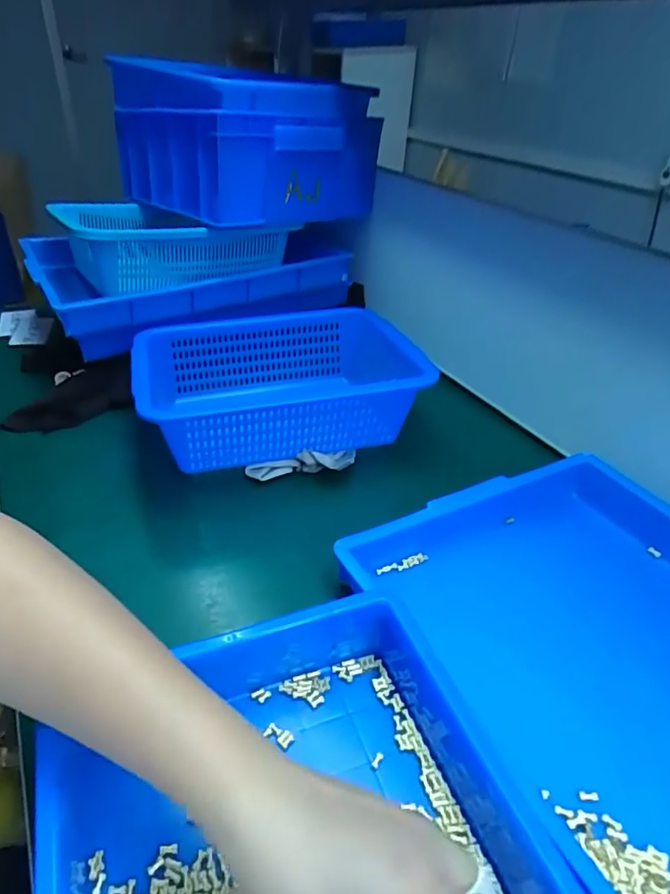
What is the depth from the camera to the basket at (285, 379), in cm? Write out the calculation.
Opposite edges: (134, 405), (439, 372)
Physical span parallel to the image plane ≈ 35.3 cm
Span in the image = sqrt((439 - 134)^2 + (405 - 372)^2) = 307 px
Focal length ≈ 550 px
Distance = focal length * physical span / span in the image = 550 * 35.3 / 307 = 63.2 cm
